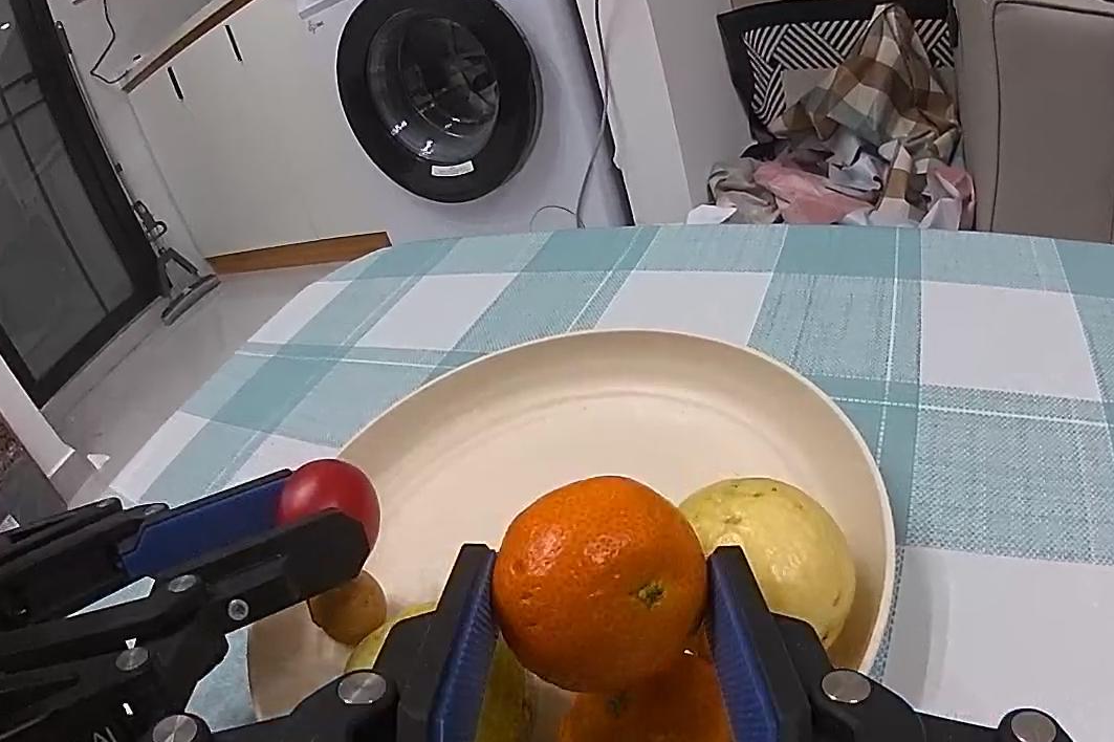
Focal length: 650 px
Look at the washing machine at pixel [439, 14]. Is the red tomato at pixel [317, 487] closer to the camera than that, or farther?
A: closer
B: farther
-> A
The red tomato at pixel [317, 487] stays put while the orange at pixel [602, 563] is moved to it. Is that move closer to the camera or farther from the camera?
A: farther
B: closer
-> A
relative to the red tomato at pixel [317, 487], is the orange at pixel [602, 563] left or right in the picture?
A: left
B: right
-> B
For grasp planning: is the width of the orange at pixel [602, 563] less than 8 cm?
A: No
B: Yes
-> B
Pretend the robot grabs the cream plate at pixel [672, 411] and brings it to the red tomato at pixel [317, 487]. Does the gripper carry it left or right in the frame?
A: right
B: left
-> B
